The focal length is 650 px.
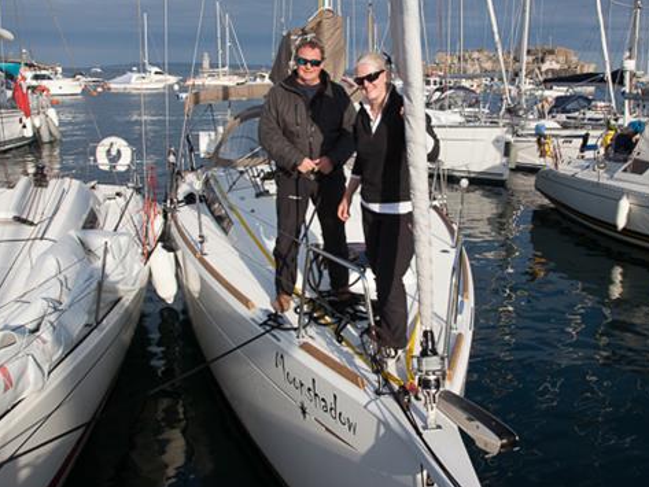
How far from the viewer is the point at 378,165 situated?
349 cm

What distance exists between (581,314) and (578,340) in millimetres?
1029

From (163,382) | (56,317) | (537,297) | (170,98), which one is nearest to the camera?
(56,317)

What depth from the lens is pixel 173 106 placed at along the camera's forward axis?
195 ft

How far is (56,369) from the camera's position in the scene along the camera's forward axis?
4.62 m

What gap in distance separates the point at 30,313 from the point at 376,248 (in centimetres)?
270

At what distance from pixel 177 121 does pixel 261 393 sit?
127 ft

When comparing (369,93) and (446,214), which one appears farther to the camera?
(446,214)

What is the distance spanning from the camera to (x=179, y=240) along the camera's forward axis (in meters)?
7.05

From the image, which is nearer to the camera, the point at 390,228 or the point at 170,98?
the point at 390,228

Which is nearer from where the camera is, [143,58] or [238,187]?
[238,187]

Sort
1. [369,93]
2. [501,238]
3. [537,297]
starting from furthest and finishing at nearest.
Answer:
[501,238] > [537,297] > [369,93]

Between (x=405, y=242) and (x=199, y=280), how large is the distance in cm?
262

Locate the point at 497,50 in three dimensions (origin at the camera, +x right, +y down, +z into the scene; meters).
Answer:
(5.63, -6.30, 20.91)

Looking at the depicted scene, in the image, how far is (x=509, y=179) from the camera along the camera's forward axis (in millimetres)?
19890

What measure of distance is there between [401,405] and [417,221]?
941mm

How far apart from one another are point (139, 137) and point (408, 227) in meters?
30.9

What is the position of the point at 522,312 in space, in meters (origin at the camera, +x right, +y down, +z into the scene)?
(2.69, 0.93, 8.82)

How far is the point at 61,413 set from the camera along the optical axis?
4.57 m

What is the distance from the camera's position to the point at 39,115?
3010cm

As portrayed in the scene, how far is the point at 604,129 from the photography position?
20.6 meters

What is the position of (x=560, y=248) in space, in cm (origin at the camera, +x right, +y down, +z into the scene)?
(450, 10, 1232)

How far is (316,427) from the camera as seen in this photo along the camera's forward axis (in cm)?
378
